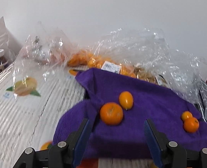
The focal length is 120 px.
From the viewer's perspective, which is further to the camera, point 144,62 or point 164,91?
point 144,62

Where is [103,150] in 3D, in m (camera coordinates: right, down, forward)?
(-0.003, 0.091, 0.145)

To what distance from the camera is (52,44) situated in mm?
293

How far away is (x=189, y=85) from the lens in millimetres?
350

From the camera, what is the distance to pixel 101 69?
31.6cm

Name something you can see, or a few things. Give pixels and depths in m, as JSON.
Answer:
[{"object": "tangerine", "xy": [111, 113], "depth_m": 0.193}, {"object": "purple towel", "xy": [144, 111], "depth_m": 0.263}, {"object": "kumquat", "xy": [126, 100], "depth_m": 0.244}]

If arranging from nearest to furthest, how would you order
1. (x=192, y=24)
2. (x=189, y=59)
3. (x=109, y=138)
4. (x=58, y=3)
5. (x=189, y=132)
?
(x=109, y=138)
(x=189, y=132)
(x=189, y=59)
(x=58, y=3)
(x=192, y=24)

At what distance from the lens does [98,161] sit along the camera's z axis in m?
0.14

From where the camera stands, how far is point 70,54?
0.32 m

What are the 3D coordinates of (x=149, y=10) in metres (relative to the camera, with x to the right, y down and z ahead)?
(0.175, -0.301, 0.381)

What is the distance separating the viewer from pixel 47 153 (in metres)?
0.07

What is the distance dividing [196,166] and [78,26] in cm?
48.7

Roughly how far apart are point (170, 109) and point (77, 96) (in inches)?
10.35

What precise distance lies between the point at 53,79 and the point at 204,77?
2.594 feet

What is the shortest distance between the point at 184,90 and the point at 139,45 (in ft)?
0.77

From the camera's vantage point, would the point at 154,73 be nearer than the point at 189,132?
No

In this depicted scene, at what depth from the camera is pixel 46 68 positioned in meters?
0.27

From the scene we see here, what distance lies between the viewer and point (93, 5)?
14.73 inches
